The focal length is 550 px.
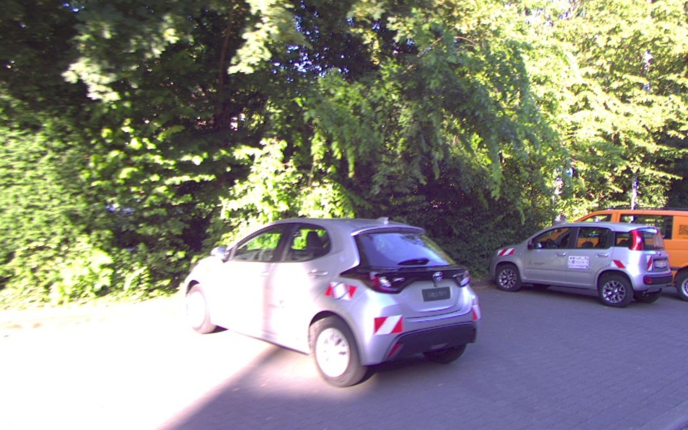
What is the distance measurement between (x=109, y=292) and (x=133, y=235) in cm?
171

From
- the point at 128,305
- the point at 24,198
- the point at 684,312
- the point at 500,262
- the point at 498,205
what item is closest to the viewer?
the point at 24,198

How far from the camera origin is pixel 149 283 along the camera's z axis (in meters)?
8.74

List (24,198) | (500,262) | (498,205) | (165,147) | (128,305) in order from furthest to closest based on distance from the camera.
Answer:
(498,205)
(500,262)
(165,147)
(128,305)
(24,198)

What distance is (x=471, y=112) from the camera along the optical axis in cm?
837

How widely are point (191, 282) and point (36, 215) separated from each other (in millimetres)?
2311

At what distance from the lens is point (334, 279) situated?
513 cm

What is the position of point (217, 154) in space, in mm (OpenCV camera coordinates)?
(-2091, -945, 8980)

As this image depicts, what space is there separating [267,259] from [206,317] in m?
1.35

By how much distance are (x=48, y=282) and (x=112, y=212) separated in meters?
1.38

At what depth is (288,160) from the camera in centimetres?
1031

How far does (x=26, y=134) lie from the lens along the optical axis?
7.31m

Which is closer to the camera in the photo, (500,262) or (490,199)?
(500,262)

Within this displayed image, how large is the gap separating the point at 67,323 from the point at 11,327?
2.11ft

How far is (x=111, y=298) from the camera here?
7.87 m

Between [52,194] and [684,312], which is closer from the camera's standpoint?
[52,194]

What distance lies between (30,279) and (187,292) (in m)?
2.26

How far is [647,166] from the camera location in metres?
19.8

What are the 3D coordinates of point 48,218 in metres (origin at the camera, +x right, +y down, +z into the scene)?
(-4.05, 0.05, 7.31)

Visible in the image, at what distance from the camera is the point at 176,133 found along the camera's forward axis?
8.86 meters

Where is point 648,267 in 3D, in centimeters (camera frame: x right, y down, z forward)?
(566, 95, 1069)

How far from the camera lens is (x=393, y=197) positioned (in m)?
11.7
